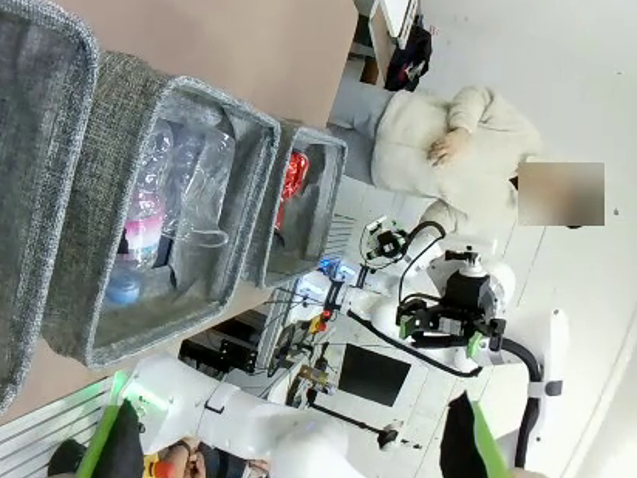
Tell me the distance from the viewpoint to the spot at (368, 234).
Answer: approx. 2067 millimeters
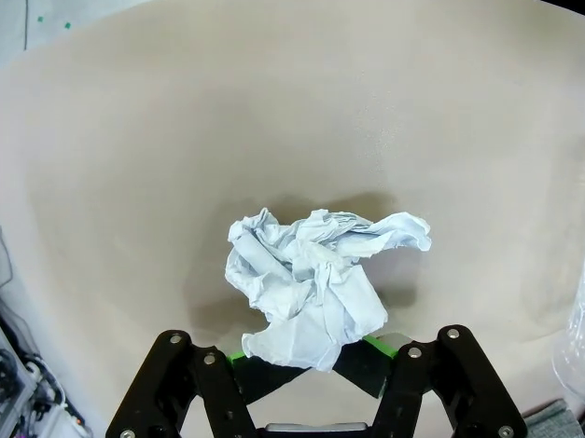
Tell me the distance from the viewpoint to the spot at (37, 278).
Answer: approx. 128 millimeters
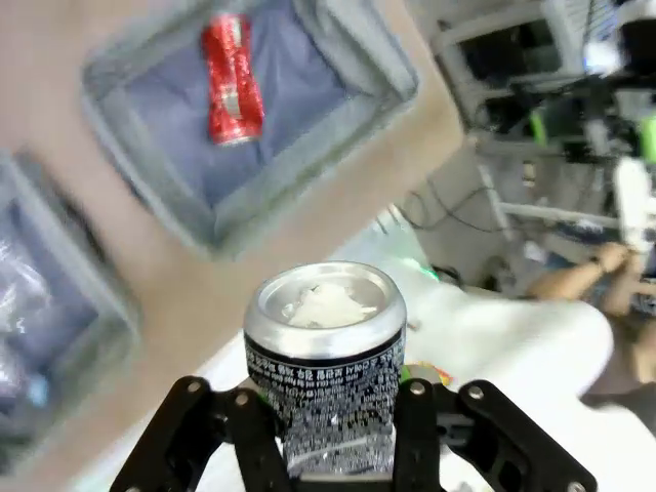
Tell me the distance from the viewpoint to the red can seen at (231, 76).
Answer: approx. 318 millimeters
